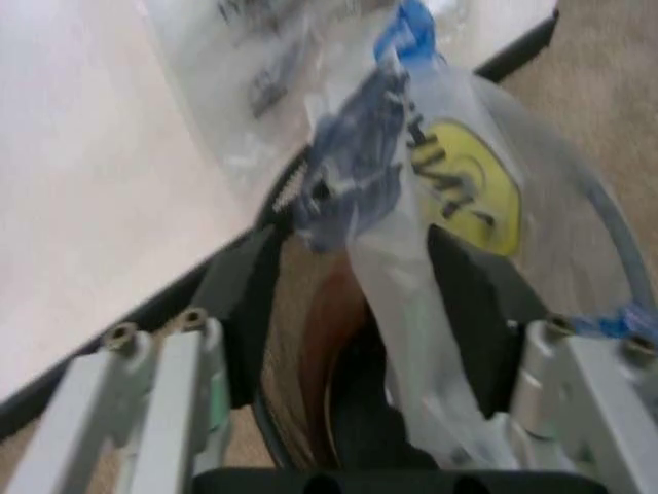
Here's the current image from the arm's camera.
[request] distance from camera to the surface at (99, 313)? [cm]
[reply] 43.6cm
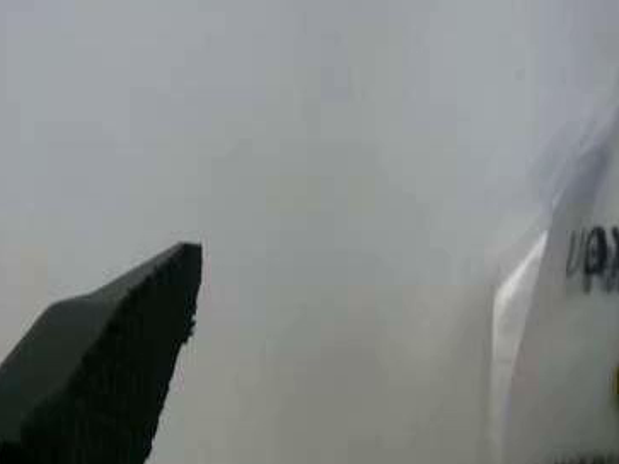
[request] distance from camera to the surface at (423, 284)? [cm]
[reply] 49.0cm
